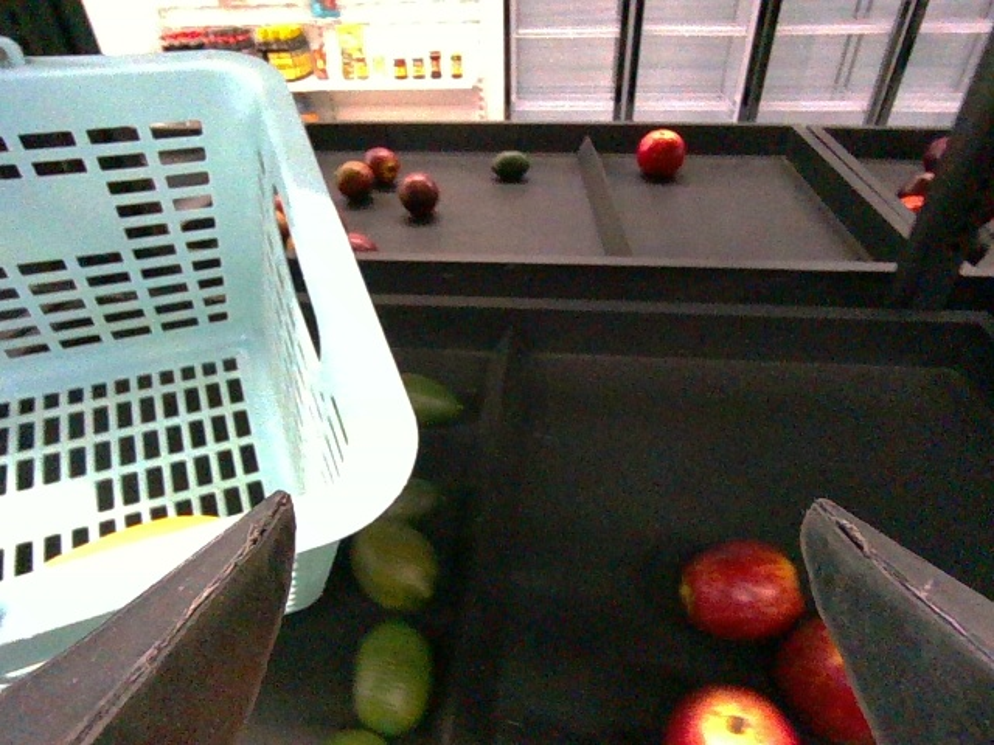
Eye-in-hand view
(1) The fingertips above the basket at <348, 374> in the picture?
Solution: No
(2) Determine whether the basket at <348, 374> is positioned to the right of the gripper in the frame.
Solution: No
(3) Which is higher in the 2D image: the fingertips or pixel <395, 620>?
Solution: The fingertips
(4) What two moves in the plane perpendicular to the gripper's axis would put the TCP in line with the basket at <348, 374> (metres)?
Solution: Left by 0.059m, then down by 0.034m
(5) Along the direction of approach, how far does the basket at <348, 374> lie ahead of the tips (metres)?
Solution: 0.107m
